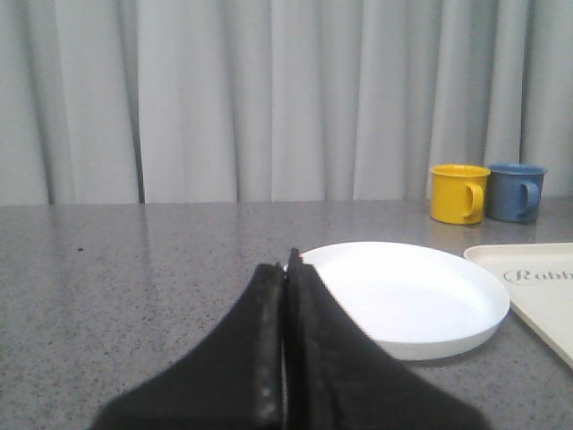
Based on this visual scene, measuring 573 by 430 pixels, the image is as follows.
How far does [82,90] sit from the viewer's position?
68.0 cm

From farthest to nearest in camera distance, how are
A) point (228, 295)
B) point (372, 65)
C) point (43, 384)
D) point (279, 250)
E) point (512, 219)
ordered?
point (372, 65) → point (512, 219) → point (279, 250) → point (228, 295) → point (43, 384)

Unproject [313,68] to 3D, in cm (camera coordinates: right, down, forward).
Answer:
(4.1, -19.5, 67.7)

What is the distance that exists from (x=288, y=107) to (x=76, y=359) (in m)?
0.48

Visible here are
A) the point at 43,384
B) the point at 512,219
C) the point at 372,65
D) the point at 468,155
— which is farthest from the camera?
the point at 468,155

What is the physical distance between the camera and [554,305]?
36.6cm

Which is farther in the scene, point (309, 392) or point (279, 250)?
point (279, 250)

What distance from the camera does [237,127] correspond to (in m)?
0.71

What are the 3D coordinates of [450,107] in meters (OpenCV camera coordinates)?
(0.254, -0.135, 0.684)

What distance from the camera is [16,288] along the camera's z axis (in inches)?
16.59

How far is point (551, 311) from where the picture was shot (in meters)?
0.36

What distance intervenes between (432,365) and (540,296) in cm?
15.3

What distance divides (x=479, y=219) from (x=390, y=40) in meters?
0.29

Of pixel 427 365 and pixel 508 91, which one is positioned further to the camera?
pixel 508 91

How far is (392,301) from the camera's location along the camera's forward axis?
1.252ft

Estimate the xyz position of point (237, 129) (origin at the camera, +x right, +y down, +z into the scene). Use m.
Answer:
(-0.080, -0.107, 0.713)

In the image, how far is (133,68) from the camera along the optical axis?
0.69 metres

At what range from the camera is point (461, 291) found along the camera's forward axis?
0.39m

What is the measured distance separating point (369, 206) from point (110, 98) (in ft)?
1.44

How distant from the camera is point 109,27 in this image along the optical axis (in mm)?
664

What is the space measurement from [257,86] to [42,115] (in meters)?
0.34

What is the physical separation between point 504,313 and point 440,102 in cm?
43.9

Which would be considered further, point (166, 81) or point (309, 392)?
point (166, 81)
